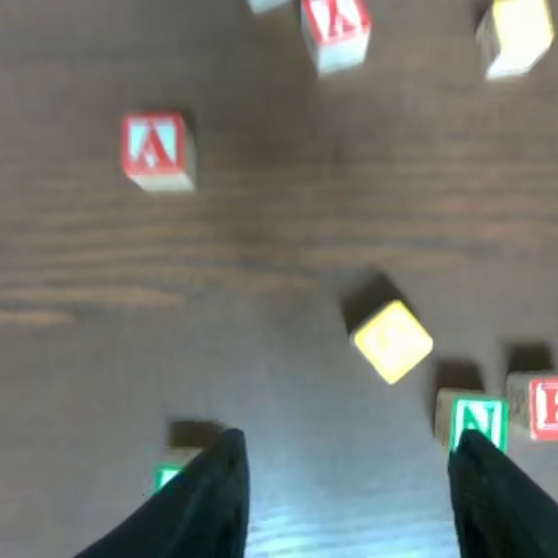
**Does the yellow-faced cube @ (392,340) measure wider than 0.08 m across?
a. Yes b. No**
b

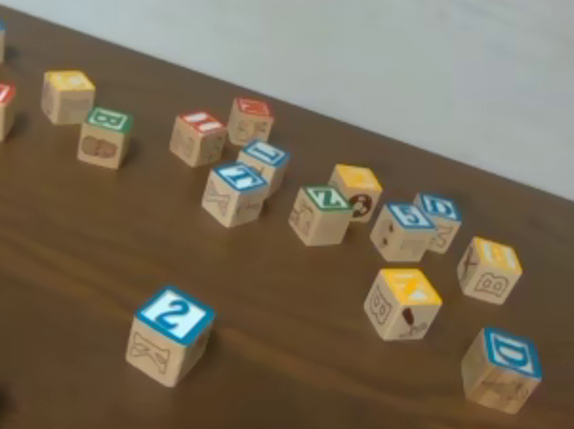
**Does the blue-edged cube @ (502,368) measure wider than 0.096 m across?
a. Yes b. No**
b

